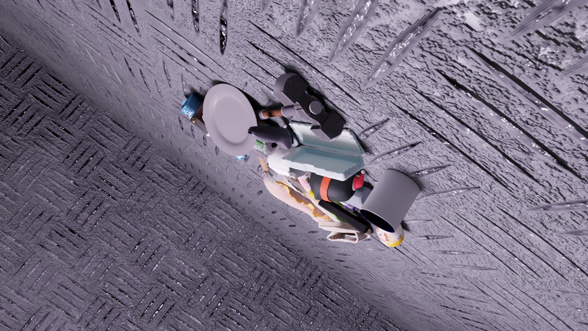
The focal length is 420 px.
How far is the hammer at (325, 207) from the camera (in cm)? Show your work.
Opposite edges: (269, 168), (362, 233)
Real size parallel to the image plane ≈ 31.7 cm
Size in pixels = √((362 − 269)² + (233 − 168)²) = 113 px
Distance = focal length × real size ÷ size in pixels = 420 × 31.7 ÷ 113 = 117.8 cm
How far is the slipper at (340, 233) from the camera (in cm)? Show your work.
Opposite edges: (319, 227), (370, 233)
Real size parallel to the image plane ≈ 15.4 cm
Size in pixels = √((370 − 319)² + (233 − 227)²) = 51 px
Distance = focal length × real size ÷ size in pixels = 420 × 15.4 ÷ 51 = 126.8 cm
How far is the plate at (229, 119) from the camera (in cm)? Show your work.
Opposite edges: (229, 84), (229, 155)
Real size parallel to the image plane ≈ 17.0 cm
Size in pixels = 155 − 84 = 71 px
Distance = focal length × real size ÷ size in pixels = 420 × 17.0 ÷ 71 = 100.6 cm
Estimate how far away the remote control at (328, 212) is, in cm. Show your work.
Opposite edges: (312, 199), (340, 221)
Real size parallel to the image plane ≈ 11.3 cm
Size in pixels = √((340 − 312)² + (221 − 199)²) = 36 px
Distance = focal length × real size ÷ size in pixels = 420 × 11.3 ÷ 36 = 131.8 cm
